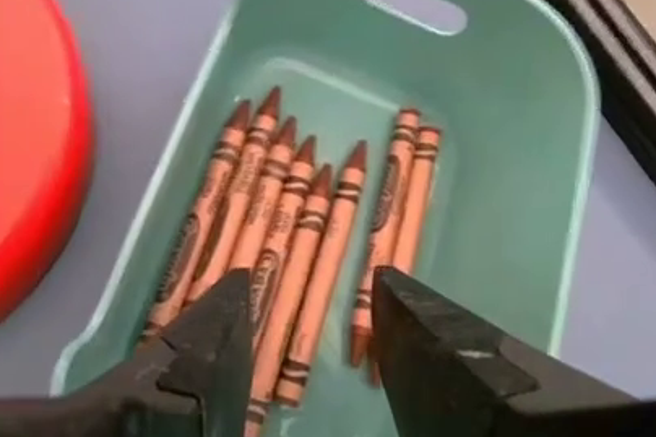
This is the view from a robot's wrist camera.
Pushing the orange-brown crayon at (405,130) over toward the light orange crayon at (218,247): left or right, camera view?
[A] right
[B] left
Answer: B
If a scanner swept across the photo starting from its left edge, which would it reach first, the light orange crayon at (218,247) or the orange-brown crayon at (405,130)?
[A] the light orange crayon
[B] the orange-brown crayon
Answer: A
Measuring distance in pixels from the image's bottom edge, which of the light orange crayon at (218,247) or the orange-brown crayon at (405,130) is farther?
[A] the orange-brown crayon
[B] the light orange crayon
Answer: A
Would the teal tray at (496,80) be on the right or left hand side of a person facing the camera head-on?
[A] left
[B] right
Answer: A
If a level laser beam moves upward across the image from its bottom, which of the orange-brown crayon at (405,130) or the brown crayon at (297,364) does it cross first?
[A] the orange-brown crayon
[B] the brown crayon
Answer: B
